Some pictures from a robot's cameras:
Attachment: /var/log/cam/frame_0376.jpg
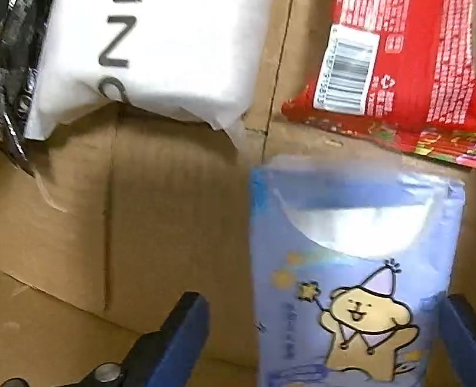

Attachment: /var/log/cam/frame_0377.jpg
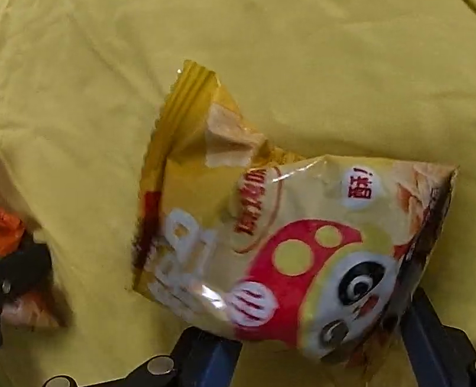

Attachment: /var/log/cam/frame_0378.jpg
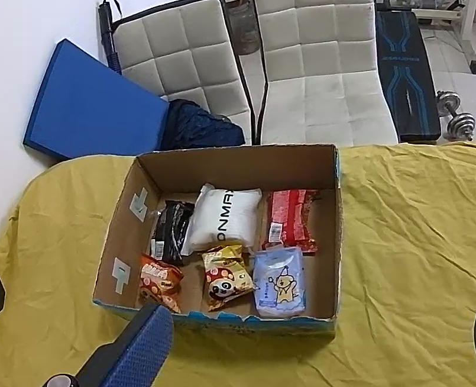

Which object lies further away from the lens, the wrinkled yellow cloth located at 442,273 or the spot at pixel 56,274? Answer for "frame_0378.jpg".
The spot at pixel 56,274 is further.
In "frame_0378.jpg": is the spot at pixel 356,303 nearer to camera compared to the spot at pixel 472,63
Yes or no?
yes
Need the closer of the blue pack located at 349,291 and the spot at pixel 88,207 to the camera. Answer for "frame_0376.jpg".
Closer: the blue pack located at 349,291
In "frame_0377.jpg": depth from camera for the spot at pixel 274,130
Looks like 101 millimetres.
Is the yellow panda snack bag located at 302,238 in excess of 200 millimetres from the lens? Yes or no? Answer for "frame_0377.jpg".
no
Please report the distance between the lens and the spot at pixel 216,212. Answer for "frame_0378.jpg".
Roughly 545 millimetres from the viewpoint.
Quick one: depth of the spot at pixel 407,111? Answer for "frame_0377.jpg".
Roughly 86 millimetres.
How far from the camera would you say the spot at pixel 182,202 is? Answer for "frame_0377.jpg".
Its depth is about 75 millimetres.
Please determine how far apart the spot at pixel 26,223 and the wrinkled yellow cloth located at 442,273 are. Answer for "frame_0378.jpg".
Best guess: 791 millimetres.
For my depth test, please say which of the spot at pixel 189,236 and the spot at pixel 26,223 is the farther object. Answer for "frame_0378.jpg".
The spot at pixel 26,223, it's more distant.
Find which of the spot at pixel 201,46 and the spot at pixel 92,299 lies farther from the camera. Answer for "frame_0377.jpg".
The spot at pixel 92,299, it's more distant.
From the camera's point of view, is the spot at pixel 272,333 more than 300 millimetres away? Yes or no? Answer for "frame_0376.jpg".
no
